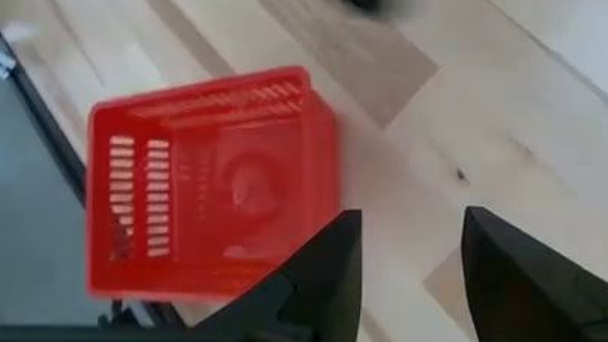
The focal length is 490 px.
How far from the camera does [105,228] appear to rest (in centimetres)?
30.0

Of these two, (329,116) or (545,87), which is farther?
(329,116)

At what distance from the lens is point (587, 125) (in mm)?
219

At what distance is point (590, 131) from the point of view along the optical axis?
0.22 m

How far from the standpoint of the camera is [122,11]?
39.3 centimetres

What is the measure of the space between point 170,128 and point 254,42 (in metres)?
0.08

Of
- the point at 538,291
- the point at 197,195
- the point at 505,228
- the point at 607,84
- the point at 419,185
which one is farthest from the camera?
the point at 197,195

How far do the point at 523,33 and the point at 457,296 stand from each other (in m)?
0.14

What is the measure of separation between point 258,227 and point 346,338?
0.23m

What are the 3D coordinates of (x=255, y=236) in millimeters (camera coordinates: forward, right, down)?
(314, -29, 41)

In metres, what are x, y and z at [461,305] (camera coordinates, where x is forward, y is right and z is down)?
(0.248, 0.083, 0.070)

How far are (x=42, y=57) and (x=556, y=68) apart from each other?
1.369 ft

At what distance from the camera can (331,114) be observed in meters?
0.28

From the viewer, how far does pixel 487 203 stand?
243 mm

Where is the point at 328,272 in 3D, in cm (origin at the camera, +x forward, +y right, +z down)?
(7.5, 0.4, 1.5)

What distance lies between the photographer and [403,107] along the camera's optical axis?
0.27m

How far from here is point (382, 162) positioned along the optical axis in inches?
10.78

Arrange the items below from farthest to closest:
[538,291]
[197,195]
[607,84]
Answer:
[197,195]
[607,84]
[538,291]

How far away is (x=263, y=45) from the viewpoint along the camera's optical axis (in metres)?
0.32

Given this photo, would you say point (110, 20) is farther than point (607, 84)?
Yes

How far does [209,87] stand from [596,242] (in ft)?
0.69

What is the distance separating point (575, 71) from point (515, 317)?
193 millimetres

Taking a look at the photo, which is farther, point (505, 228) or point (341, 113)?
point (341, 113)
